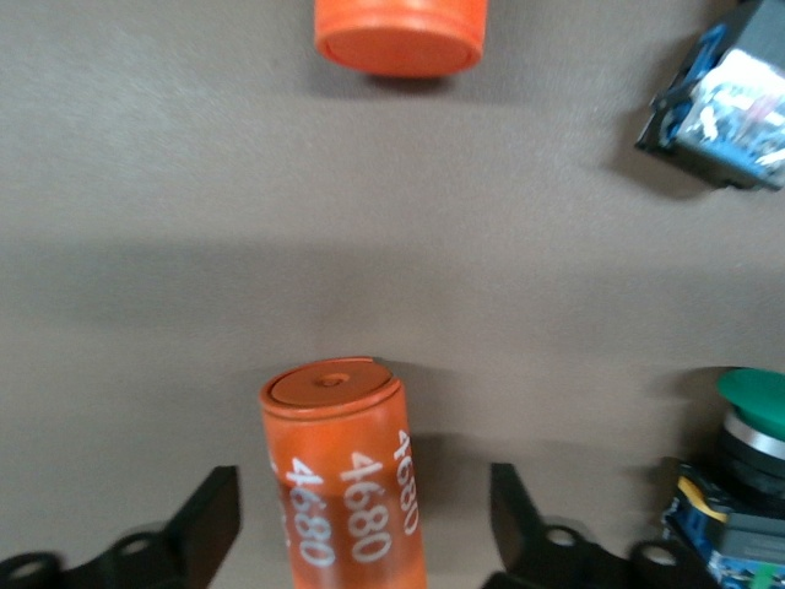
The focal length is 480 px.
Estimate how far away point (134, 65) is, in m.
0.155
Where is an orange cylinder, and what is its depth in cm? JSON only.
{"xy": [334, 414], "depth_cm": 13.1}
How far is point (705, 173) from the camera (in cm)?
14.2
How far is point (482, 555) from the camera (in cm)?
18.4
